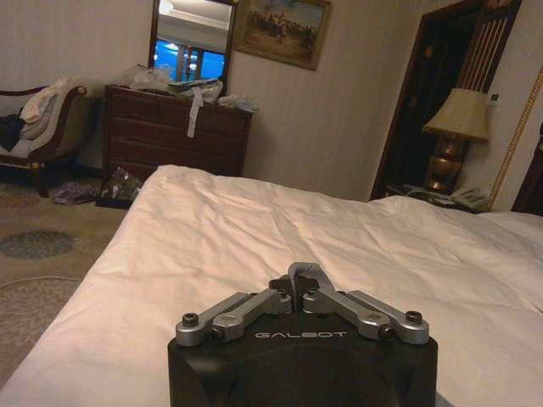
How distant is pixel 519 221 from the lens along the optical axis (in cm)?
165.7

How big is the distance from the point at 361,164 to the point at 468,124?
1.58 metres

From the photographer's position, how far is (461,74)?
2.69 m

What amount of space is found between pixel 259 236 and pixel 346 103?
2.95m

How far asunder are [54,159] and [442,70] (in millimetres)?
3576

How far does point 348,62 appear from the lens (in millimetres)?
3391

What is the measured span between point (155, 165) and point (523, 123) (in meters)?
2.72

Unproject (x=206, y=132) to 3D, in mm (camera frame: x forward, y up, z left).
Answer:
(2854, 639, 567)

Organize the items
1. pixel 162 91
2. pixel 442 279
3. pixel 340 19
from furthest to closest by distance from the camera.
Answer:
pixel 340 19 > pixel 162 91 > pixel 442 279

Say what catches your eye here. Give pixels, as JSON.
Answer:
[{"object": "mirror", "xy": [192, 41]}]

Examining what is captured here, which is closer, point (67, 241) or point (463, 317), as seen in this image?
point (463, 317)

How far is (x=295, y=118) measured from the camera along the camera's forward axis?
3474 millimetres

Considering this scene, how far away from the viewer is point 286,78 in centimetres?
332.7

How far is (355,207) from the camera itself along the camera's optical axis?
1.59 metres

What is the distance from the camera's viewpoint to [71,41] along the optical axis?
289.2cm

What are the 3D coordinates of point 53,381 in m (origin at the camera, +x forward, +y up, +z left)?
(0.388, -0.204, 0.257)

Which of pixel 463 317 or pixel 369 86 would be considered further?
pixel 369 86

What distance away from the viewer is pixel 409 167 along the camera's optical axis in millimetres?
3522
